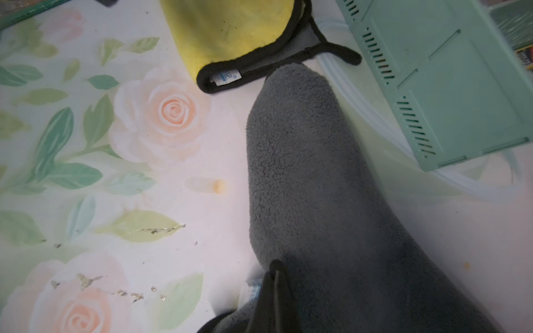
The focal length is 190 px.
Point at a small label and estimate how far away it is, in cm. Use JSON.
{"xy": [226, 77], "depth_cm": 18.4}
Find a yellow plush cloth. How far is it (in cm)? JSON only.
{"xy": [219, 29], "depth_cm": 18.2}
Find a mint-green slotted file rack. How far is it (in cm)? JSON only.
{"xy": [452, 78], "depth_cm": 14.3}
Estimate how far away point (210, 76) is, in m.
0.171
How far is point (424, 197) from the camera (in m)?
0.183
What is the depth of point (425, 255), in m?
0.163
